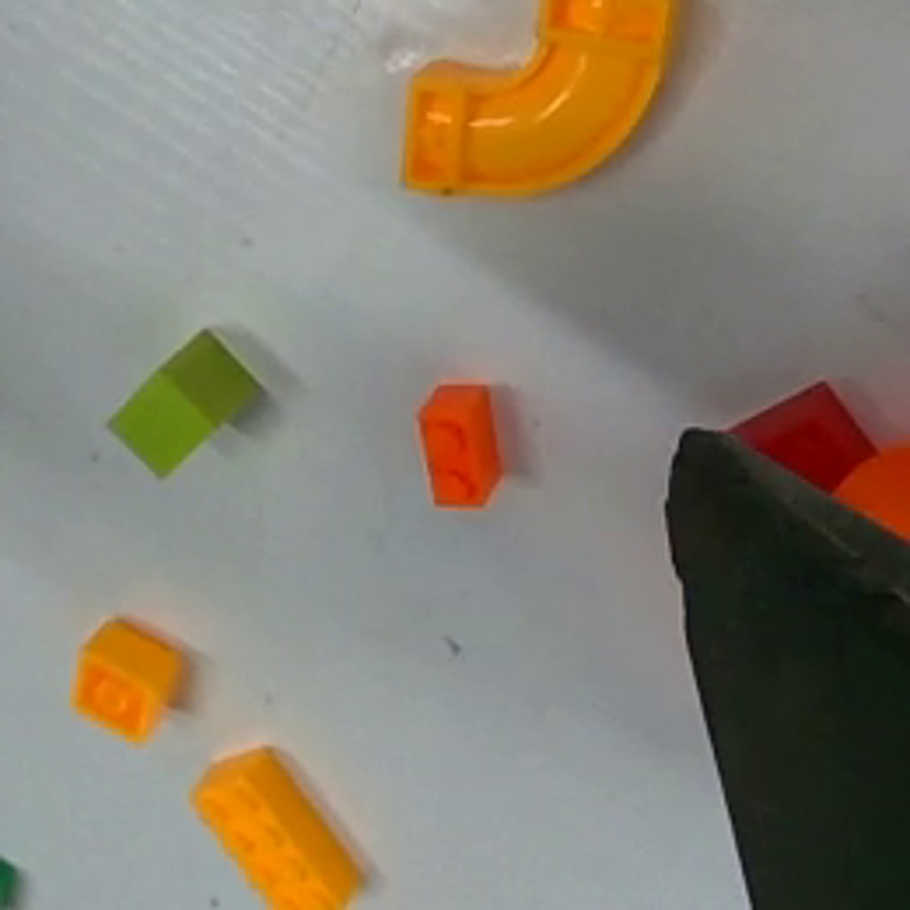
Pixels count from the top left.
Q1. What would you say the width of the light green brick at (204, 383) is in inches?
A1. 0.5 in

Q2. The light green brick at (204, 383) or the curved yellow lego at (540, 127): which one is nearer the camera?
Options: the light green brick | the curved yellow lego
A2. the curved yellow lego

Q3. Quick question, how long is the light green brick at (204, 383) in inches?
A3. 0.8 in

